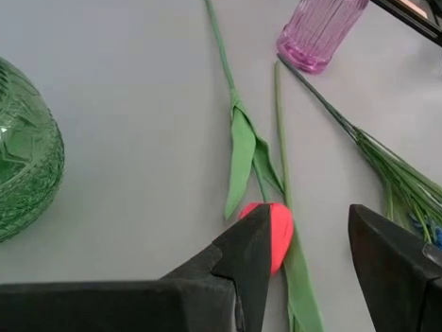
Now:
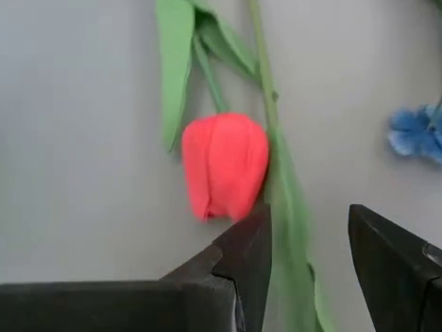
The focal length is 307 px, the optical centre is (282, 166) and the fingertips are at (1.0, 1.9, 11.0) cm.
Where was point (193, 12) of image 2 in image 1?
[255, 140]
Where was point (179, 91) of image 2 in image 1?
[243, 182]
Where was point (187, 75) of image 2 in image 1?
[248, 175]
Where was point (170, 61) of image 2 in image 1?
[240, 163]
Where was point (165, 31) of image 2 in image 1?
[240, 146]
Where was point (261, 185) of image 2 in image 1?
[285, 255]
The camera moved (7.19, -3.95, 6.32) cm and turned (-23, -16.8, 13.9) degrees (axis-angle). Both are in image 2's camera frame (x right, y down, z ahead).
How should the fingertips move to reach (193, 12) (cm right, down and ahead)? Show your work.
In image 1: (255, 140)
Lens distortion: small
Without the rotation = (255, 140) rotated by (23, 16.8, -13.9) degrees = (326, 0)
Disparity in x = 326 − 193 = 133 px
Pixels from centre = 326 − 282 = 44 px
Depth = (focal length × move right − pixels from centre × move ahead) / disparity = (307 × 7.19 − 44 × 6.32) / 133 = (2207.33 − 278.08) / 133 = 1929.25 / 133 = 14.5 cm
Right of the camera = (x − centre x) × depth / focal length = (193 − 282) × 14.5 / 307 = -4.2 cm
Down from the camera = (y − centre y) × depth / focal length = (12 − 166) × 14.5 / 307 = -7.3 cm
From the fingertips = (right, down, depth) − fingertips = (-4.2, -7.3, 14.5) − (1.0, 1.9, 11.0) = (-5.2, -9.2, 3.5) cm
Would the fingertips close on that exact spot? no
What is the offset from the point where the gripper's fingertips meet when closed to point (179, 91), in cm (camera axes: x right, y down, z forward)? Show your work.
In image 1: (243, 182)
Lens distortion: small
Without the rotation = (243, 182) rotated by (23, 16.8, -13.9) degrees = (324, 52)
Disparity in x = 324 − 179 = 145 px
Pixels from centre = 324 − 282 = 42 px
Depth = (focal length × move right − pixels from centre × move ahead) / disparity = (307 × 7.19 − 42 × 6.32) / 145 = (2207.33 − 265.44) / 145 = 1941.89 / 145 = 13.4 cm
Right of the camera = (x − centre x) × depth / focal length = (179 − 282) × 13.4 / 307 = -4.5 cm
Down from the camera = (y − centre y) × depth / focal length = (91 − 166) × 13.4 / 307 = -3.3 cm
From the fingertips = (right, down, depth) − fingertips = (-4.5, -3.3, 13.4) − (1.0, 1.9, 11.0) = (-5.5, -5.2, 2.4) cm
Would the fingertips close on that exact spot? no
